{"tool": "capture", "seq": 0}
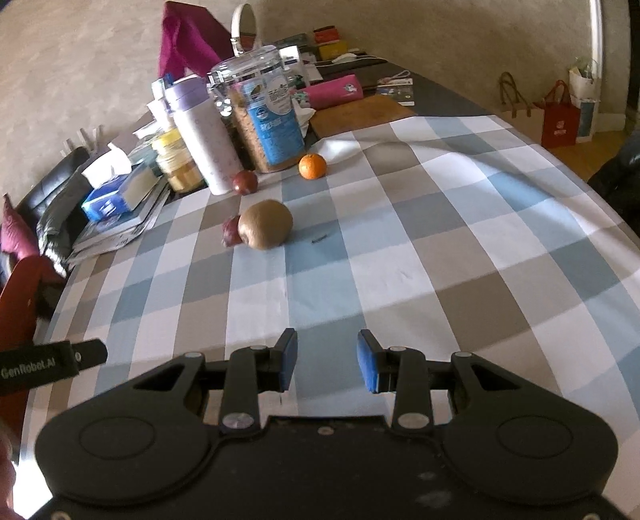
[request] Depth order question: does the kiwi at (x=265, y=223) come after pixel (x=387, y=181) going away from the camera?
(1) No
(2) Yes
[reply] (1)
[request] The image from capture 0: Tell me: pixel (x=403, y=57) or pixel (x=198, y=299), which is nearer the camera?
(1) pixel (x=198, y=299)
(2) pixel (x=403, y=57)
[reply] (1)
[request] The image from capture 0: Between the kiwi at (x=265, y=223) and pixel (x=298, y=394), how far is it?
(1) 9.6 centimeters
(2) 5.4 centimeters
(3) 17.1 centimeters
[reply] (3)
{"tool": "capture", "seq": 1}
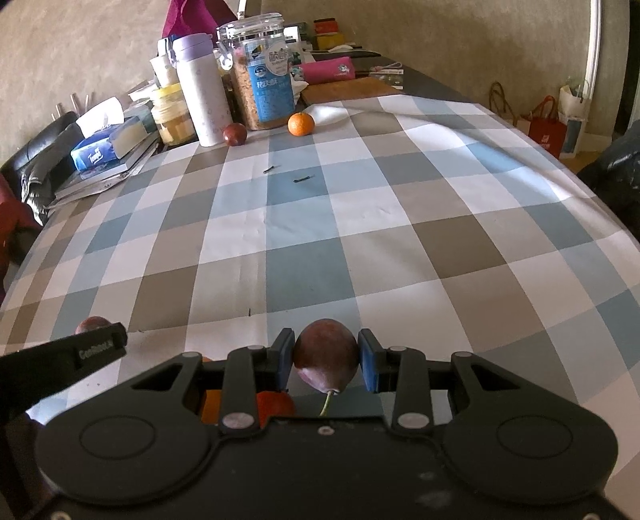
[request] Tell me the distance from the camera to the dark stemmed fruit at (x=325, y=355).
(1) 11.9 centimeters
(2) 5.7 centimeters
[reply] (1)
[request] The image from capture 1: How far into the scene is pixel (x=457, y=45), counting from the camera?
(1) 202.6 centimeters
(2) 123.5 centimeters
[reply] (2)
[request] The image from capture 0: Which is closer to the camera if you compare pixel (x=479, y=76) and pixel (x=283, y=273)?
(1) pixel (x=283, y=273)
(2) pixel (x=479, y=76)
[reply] (1)
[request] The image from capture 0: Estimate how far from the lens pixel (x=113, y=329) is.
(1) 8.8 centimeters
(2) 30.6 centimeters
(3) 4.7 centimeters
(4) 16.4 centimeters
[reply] (2)
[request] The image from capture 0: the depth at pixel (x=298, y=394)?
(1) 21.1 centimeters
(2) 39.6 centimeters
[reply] (1)
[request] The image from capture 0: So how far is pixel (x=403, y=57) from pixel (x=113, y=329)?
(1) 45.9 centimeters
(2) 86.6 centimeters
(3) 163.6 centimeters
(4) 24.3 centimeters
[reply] (3)
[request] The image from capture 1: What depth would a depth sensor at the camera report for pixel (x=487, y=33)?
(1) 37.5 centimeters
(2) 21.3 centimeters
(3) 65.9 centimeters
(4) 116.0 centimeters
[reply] (4)
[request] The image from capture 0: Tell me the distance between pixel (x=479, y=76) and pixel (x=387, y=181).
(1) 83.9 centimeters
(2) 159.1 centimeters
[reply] (2)
